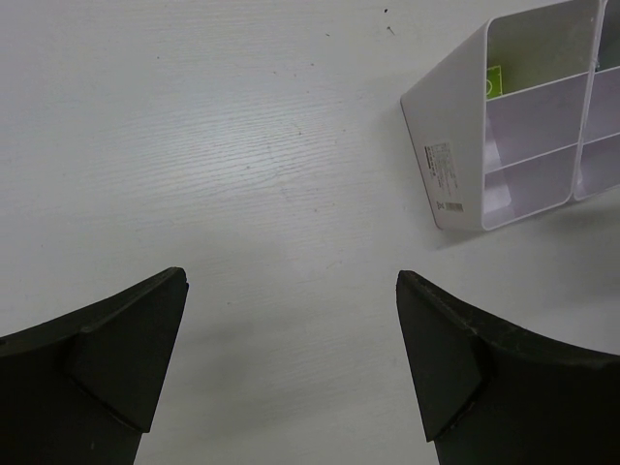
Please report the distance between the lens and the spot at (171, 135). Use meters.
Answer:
0.336 meters
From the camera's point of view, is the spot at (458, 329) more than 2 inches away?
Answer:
Yes
